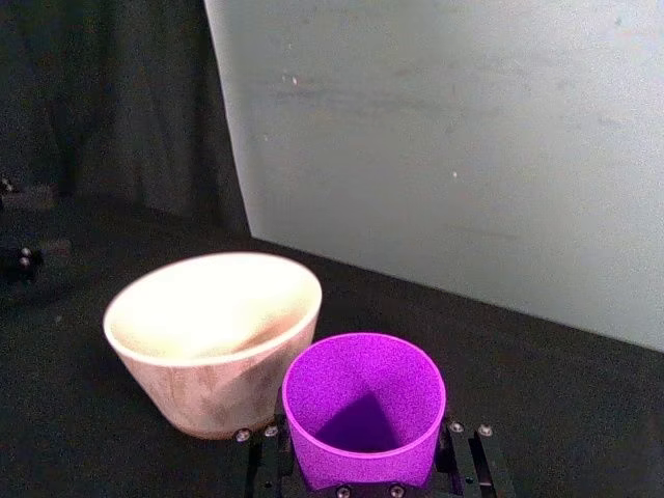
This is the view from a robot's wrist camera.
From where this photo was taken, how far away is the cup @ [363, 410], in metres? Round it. 0.16m
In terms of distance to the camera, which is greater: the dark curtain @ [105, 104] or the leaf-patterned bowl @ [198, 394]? The dark curtain
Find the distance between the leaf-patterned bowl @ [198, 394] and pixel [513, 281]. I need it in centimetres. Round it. 60cm
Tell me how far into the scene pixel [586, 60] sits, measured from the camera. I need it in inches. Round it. 20in
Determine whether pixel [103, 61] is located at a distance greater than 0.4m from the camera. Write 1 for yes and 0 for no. 1
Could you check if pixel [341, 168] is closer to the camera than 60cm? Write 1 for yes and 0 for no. 0
